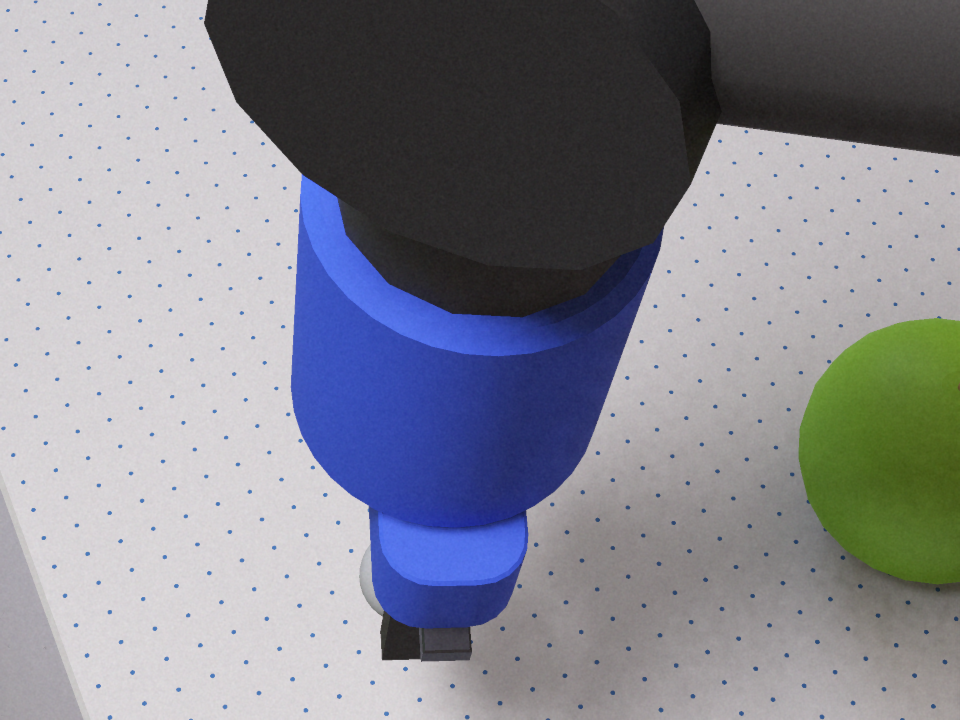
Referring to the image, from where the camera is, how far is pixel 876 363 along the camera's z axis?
55.8 cm

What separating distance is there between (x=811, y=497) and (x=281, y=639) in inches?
6.68

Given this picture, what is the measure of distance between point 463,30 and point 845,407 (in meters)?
0.342

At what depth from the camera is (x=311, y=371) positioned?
1.174 ft

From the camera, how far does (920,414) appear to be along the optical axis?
543 mm

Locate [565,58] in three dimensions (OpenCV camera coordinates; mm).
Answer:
(11, -38, 234)

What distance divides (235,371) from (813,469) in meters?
0.197

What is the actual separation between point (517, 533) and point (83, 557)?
25.2 centimetres

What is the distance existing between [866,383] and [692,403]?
8.6cm

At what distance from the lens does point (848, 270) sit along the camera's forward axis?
0.659 m

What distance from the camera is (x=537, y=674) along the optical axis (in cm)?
57.7

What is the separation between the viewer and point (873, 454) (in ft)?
1.793

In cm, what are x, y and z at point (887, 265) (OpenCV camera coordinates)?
(14.4, -3.3, 66.0)

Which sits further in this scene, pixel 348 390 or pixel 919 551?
pixel 919 551

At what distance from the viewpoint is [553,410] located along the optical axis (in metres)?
0.344

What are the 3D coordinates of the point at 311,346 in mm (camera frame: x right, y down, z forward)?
(-32, -3, 350)

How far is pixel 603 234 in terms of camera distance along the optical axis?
0.857ft

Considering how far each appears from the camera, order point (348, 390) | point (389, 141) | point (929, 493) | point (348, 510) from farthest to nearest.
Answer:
point (348, 510)
point (929, 493)
point (348, 390)
point (389, 141)

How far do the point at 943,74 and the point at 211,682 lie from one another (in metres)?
0.396

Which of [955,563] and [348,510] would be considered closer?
[955,563]

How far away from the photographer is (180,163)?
26.70 inches

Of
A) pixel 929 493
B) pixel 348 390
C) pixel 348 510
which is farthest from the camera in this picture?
pixel 348 510
